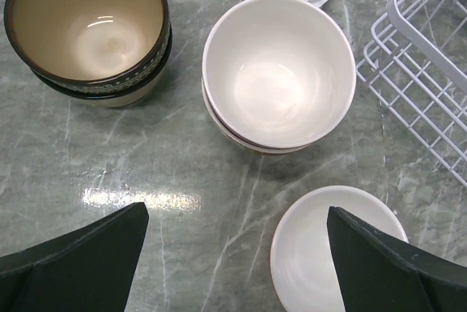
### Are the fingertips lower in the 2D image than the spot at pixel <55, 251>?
no

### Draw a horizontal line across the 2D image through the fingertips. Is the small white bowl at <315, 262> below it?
yes

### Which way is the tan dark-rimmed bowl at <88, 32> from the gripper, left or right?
left

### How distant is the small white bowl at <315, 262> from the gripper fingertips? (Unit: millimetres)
166

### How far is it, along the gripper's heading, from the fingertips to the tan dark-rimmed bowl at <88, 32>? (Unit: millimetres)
182

